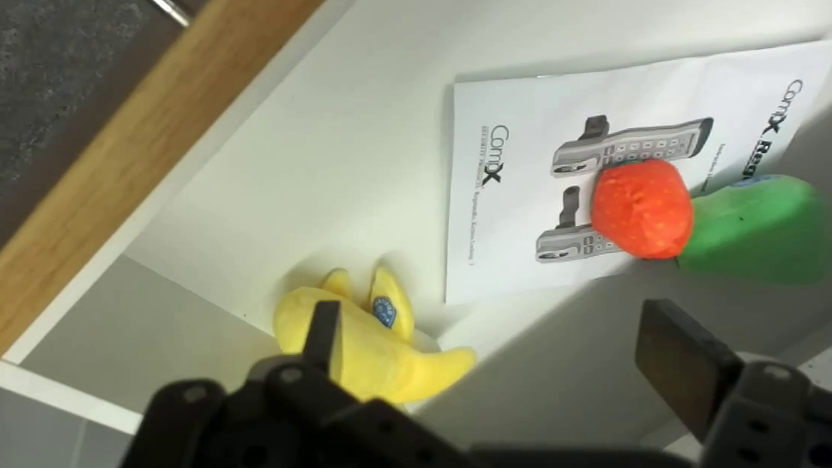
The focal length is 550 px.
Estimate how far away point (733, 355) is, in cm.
12.6
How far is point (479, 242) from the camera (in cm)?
31.9
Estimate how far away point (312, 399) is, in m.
0.11
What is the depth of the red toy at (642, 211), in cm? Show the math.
Physical size ≈ 5.3 cm
Endpoints: (642, 162), (642, 258)
Apparent size = 258 − 162 = 96 px
Distance from the camera = focal length × physical size ÷ apparent size = 550 × 5.3 ÷ 96 = 30.4 cm
